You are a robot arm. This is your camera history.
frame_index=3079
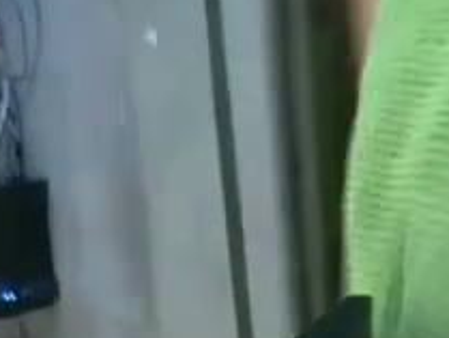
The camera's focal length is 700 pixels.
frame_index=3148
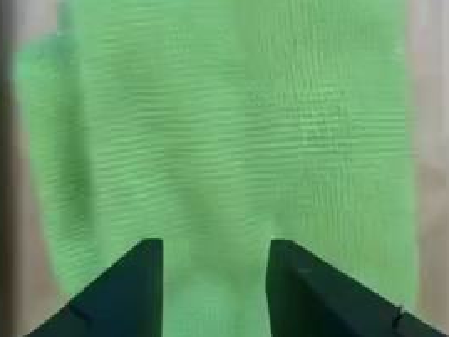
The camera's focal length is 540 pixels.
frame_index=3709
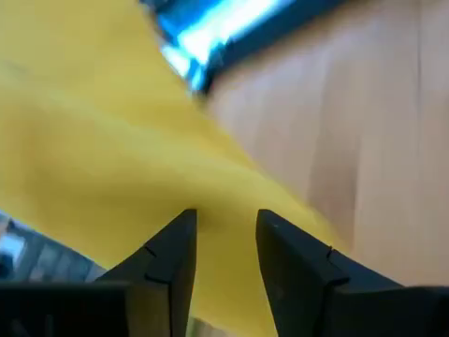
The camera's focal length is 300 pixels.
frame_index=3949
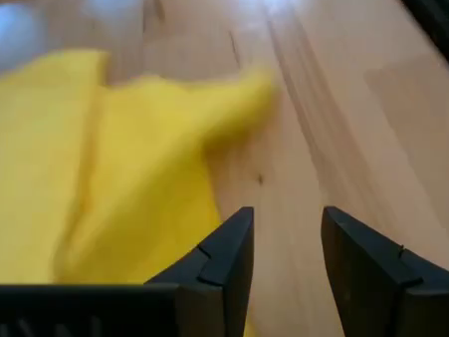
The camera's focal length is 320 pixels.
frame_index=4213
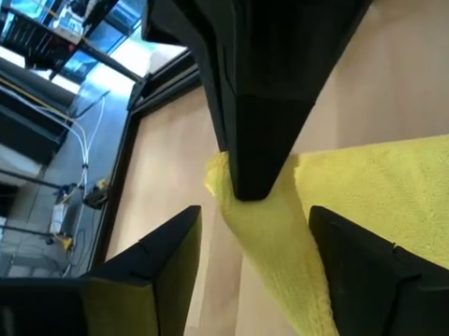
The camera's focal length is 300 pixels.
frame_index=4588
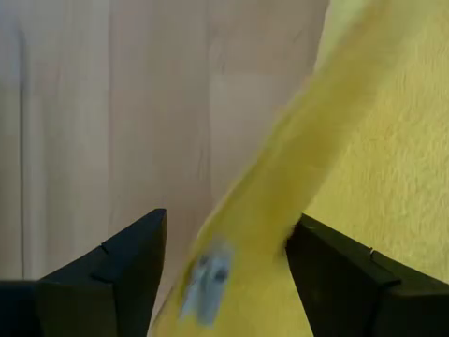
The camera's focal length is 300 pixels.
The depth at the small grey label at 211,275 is 13 cm.
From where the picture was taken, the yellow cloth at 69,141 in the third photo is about 12 cm away.
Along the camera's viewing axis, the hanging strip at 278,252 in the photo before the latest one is 10 cm out.
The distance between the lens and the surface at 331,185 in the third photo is 29 cm.
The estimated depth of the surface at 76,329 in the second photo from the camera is 6 cm.
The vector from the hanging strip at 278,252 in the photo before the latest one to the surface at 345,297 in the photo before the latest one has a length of 3 cm.
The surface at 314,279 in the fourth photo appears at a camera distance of 14 cm.
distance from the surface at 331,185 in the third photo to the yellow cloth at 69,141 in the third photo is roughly 24 cm
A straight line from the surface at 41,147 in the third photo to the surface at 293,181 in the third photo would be 26 cm long.
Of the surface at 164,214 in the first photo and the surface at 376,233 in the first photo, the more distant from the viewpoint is the surface at 164,214 in the first photo.
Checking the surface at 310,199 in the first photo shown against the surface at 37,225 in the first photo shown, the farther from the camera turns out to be the surface at 37,225 in the first photo shown.
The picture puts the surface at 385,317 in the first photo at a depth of 10 cm.
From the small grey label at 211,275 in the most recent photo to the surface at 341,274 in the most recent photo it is 7 cm.
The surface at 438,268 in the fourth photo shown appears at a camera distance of 6 cm.
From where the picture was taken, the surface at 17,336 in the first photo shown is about 315 cm away.
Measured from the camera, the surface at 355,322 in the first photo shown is 9 cm away.
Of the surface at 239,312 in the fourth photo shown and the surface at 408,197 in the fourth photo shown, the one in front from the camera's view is the surface at 239,312 in the fourth photo shown.
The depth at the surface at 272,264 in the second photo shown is 10 cm.
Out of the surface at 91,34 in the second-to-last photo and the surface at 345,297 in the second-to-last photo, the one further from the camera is the surface at 91,34 in the second-to-last photo.
